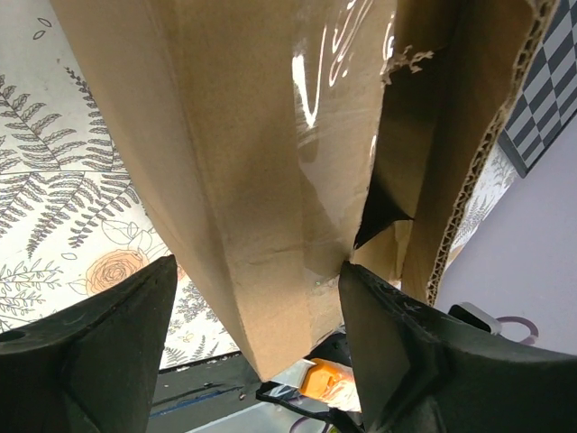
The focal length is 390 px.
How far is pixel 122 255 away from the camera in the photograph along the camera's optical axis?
0.24m

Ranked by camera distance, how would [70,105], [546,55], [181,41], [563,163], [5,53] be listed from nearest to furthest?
[181,41] → [5,53] → [70,105] → [546,55] → [563,163]

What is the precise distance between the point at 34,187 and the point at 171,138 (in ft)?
0.42

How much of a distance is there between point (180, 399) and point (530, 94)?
0.50 meters

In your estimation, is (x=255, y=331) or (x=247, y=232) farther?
(x=255, y=331)

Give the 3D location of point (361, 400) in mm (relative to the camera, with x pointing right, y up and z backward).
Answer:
(22, -57, -120)

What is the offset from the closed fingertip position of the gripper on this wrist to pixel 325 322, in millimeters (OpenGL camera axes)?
(28, -29, -32)

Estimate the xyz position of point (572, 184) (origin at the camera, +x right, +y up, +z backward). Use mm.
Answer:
(450, 51, -639)

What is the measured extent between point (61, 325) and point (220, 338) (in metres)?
0.31

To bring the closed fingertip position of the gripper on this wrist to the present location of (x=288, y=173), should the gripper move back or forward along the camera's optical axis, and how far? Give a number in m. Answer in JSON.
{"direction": "back", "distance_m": 0.046}

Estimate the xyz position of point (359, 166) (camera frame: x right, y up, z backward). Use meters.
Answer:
(0.020, 0.014, -0.113)

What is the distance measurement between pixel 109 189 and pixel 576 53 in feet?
1.70

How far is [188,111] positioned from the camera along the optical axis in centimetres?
7.9

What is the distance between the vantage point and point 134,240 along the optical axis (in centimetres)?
23.8

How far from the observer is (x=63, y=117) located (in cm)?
17.1

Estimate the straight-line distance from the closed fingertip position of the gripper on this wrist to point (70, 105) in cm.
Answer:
11.5

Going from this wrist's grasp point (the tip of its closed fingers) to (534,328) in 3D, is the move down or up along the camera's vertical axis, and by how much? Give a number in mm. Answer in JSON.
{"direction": "down", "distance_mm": 166}

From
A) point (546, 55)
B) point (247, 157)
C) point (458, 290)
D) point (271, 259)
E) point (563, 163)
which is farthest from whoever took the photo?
point (458, 290)

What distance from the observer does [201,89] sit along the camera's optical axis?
0.252 feet

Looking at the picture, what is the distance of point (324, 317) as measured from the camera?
0.17 metres

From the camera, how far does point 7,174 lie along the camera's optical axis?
169 millimetres

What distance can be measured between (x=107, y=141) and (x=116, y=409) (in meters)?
0.15

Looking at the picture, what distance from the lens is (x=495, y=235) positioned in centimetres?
70.4

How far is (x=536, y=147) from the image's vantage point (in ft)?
1.86

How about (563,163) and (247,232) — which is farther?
(563,163)

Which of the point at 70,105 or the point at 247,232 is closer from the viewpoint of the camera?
the point at 247,232

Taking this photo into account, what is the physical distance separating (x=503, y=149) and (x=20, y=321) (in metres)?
0.53
